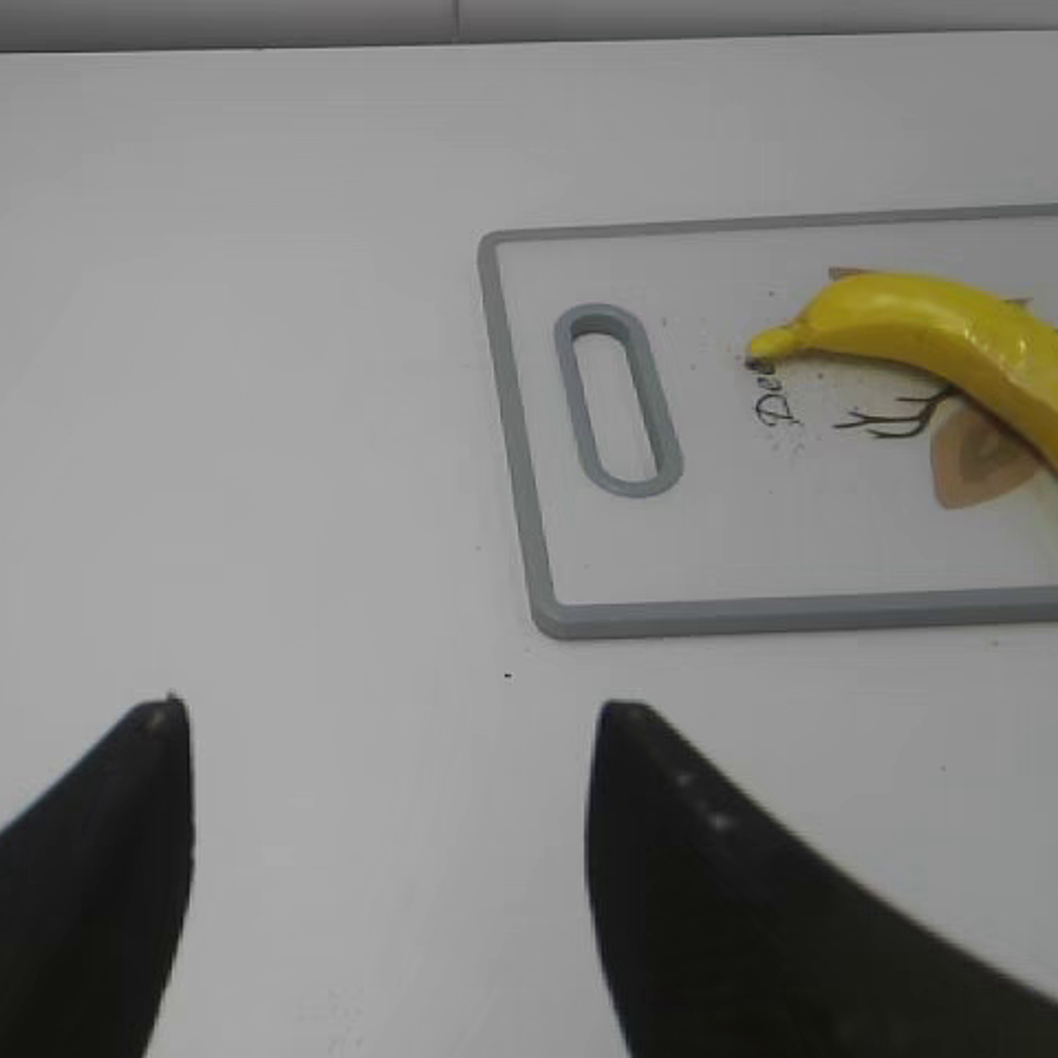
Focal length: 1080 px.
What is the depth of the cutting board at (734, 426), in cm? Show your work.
Physical span ~ 19.3 cm
Opposite edges: (504, 437), (982, 415)
Apparent span = sqrt((982 - 504)**2 + (437 - 415)**2) = 479 px
Depth = focal length * physical span / apparent span = 1080 * 19.3 / 479 = 43.5 cm
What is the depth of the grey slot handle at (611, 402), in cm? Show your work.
Physical span ~ 4.0 cm
Opposite edges: (571, 414), (659, 388)
Apparent span = sqrt((659 - 571)**2 + (414 - 388)**2) = 92 px
Depth = focal length * physical span / apparent span = 1080 * 4.0 / 92 = 47.0 cm
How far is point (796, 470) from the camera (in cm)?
42.8
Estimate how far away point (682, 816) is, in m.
0.092
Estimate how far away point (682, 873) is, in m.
0.091
